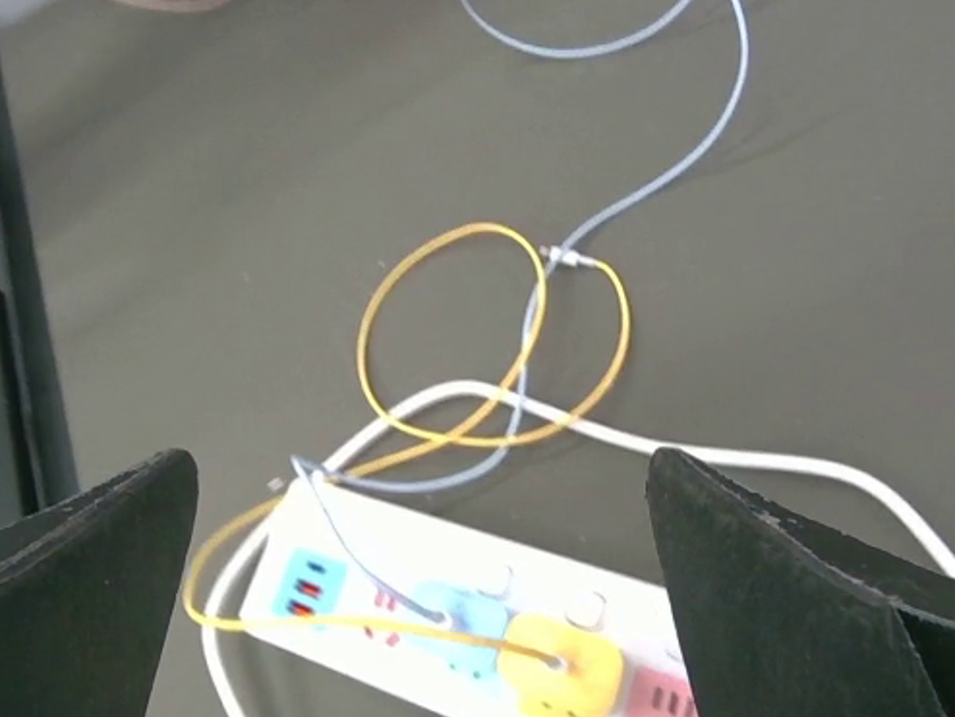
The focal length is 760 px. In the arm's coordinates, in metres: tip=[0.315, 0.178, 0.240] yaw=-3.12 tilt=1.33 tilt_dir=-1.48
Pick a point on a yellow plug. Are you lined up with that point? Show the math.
Yellow plug: pixel (569, 698)
Going straight down, the gripper lands at: (547, 608)
Error right in the image ≈ 0.010 m
Error up in the image ≈ -0.036 m
Image right, in the arm's axes = (cos(yaw), sin(yaw)) = (cos(-3.12), sin(-3.12)) = (-1.000, -0.022)
Image up, in the arm's axes = (-sin(yaw), cos(yaw)) = (0.022, -1.000)
Move = error right × image right + error up × image up = 0.010 × (-1.000, -0.022) + (-0.036) × (0.022, -1.000) = (-0.011, 0.036) m
Target = tip + move = (0.315, 0.178) + (-0.011, 0.036) = (0.304, 0.214) m
Length of the move = √((-0.011)² + 0.036²) = 0.038 m
Lined up (within 0.02 m)? 0.038 ≥ 0.02, so no
